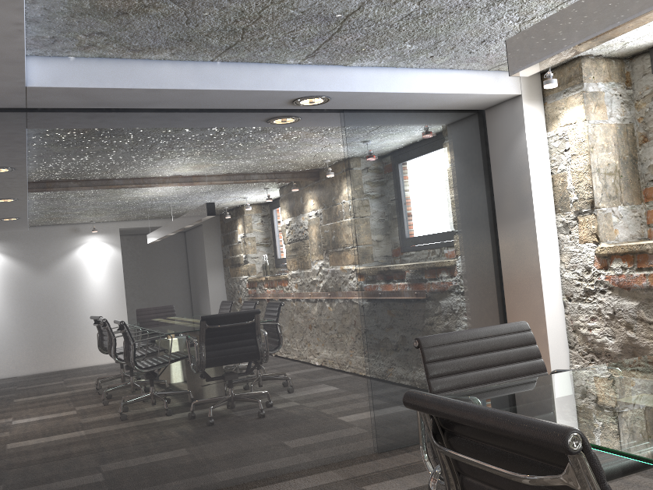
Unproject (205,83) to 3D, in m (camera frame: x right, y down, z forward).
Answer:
(-0.58, -0.77, 3.34)

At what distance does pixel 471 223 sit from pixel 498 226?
19 centimetres

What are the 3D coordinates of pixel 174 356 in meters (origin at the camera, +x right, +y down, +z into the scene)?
(-0.79, 0.58, 3.60)

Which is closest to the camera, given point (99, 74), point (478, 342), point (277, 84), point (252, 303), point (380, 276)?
point (478, 342)

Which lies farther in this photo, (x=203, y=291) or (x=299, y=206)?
(x=299, y=206)

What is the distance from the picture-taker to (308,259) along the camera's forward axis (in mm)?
3926

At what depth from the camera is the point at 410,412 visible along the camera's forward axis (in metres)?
4.08

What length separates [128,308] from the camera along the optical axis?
352 centimetres

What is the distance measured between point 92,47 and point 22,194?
84cm

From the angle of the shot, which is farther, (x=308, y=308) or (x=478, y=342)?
(x=308, y=308)

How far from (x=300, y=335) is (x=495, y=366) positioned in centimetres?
167

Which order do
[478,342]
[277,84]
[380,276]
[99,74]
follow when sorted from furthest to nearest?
[380,276]
[277,84]
[99,74]
[478,342]

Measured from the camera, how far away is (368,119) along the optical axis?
162 inches

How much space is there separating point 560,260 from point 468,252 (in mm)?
553

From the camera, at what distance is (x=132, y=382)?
3.50 m

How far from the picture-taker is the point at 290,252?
3.89 metres

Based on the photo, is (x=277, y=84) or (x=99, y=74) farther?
(x=277, y=84)

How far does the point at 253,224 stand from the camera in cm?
381

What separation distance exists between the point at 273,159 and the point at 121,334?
4.09ft

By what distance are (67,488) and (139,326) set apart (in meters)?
0.84

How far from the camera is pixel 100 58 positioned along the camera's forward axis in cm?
316

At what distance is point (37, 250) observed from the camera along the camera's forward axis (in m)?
3.38

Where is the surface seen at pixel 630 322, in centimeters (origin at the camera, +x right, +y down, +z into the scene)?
(162, 42, 365)
